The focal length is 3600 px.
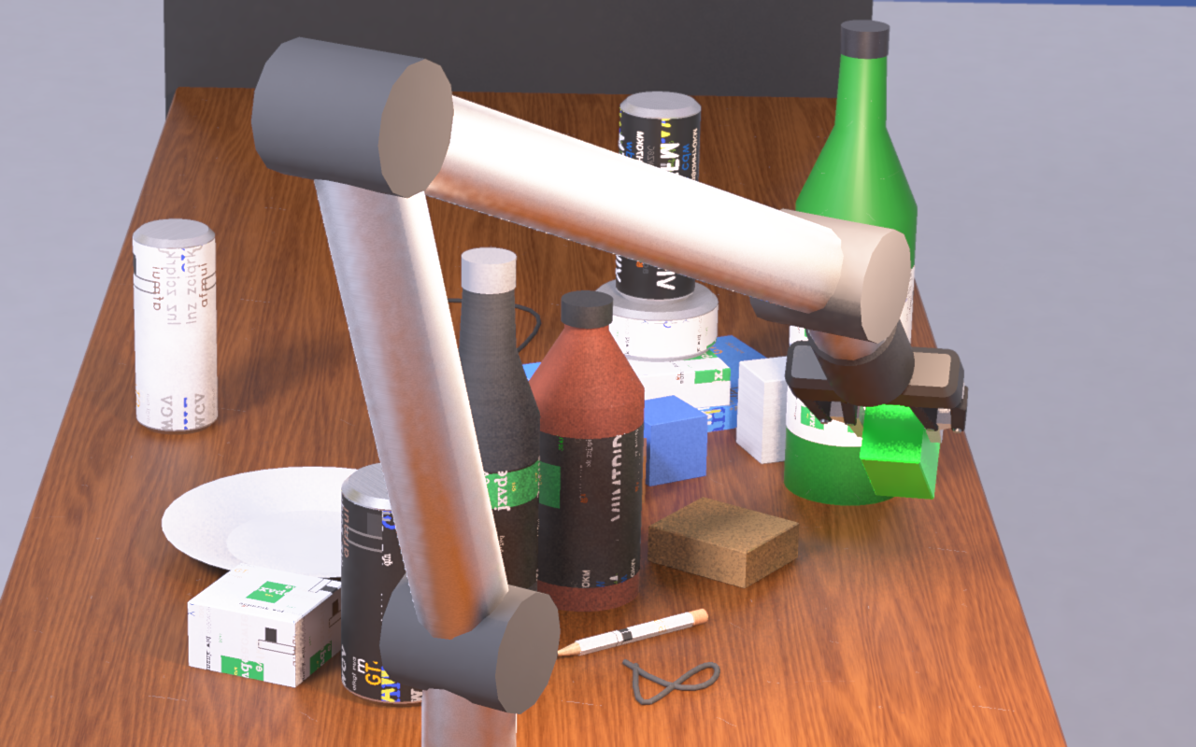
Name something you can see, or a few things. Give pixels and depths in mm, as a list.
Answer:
- box [723,542]: 2142 mm

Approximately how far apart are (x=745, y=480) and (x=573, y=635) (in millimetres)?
272

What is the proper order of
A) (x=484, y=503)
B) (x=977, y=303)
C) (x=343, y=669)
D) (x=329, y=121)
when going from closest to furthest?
(x=329, y=121), (x=484, y=503), (x=343, y=669), (x=977, y=303)

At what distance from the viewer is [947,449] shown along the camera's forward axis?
236.3 centimetres

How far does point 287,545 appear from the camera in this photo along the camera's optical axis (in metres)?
2.17

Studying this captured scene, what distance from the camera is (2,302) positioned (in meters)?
4.97

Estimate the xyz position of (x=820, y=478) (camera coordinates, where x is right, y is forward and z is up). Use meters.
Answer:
(0.140, 2.263, -0.066)

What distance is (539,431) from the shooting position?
201.1 centimetres

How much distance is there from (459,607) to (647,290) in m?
0.77

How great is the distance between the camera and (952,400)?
1951 millimetres

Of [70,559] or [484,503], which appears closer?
[484,503]

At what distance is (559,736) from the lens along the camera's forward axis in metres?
1.94

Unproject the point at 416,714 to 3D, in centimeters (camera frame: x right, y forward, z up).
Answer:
(-9.9, 196.2, -18.6)

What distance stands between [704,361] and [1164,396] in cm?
242.5

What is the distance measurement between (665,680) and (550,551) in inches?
4.87

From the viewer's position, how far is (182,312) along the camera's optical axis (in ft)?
7.63

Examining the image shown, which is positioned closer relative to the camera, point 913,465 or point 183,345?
point 913,465

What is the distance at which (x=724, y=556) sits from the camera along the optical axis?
84.14 inches
